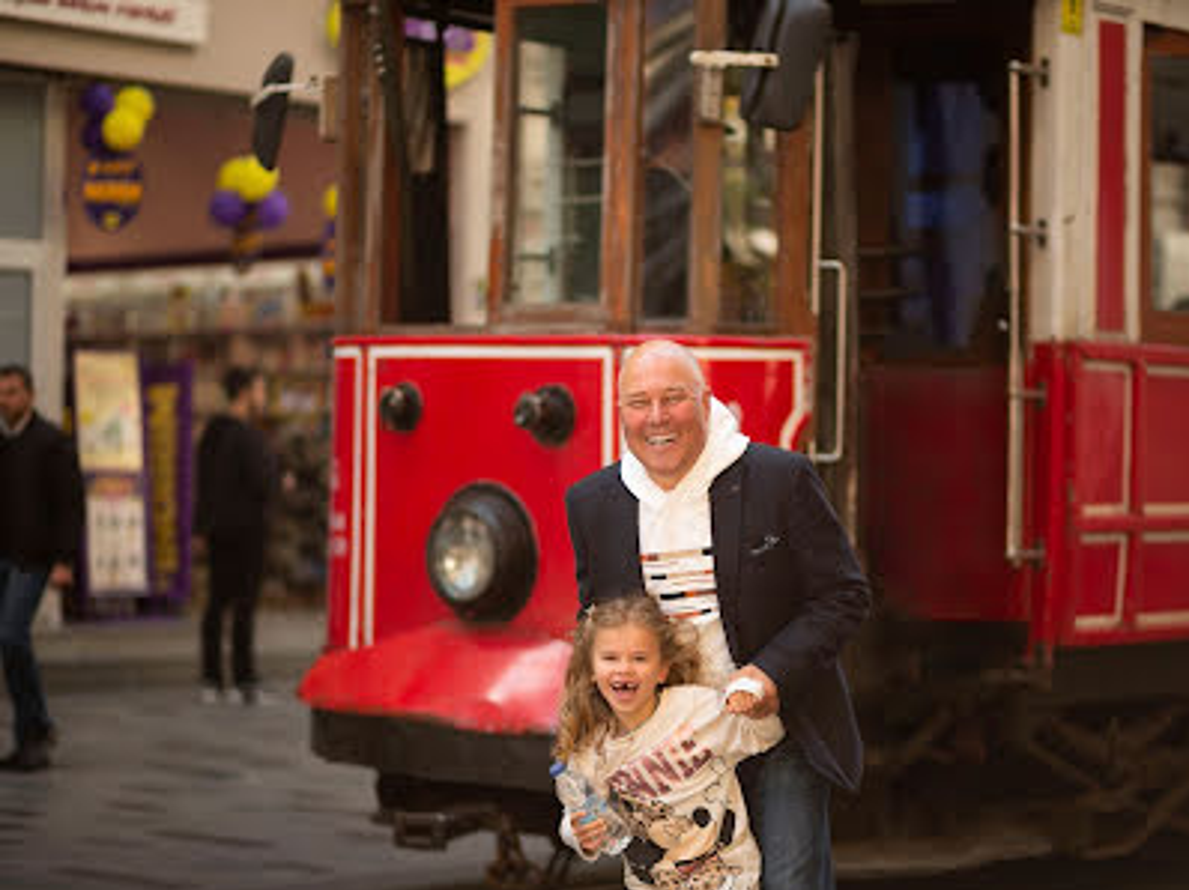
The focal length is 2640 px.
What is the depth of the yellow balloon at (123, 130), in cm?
1667.2
